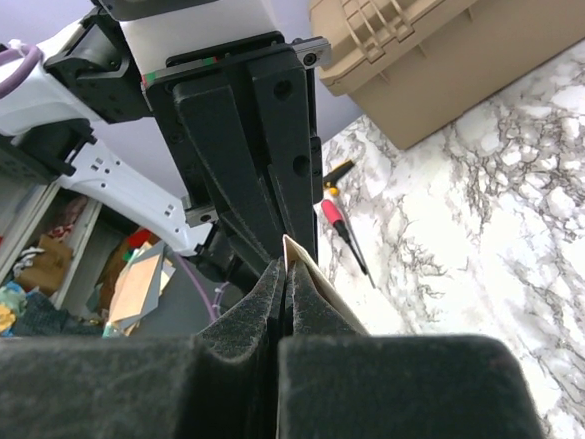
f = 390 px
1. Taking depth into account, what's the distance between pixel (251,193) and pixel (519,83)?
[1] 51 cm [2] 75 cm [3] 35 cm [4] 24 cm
[1]
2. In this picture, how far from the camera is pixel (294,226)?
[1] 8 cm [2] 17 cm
[2]
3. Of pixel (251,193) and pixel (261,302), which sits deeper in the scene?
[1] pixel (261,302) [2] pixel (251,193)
[2]
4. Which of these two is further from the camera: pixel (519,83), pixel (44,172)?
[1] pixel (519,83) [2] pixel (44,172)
[1]
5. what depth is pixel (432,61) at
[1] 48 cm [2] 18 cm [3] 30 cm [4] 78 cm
[1]
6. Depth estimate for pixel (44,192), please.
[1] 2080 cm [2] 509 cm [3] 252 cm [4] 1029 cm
[3]
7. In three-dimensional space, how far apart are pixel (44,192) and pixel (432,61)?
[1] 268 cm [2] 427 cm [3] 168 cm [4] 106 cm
[1]
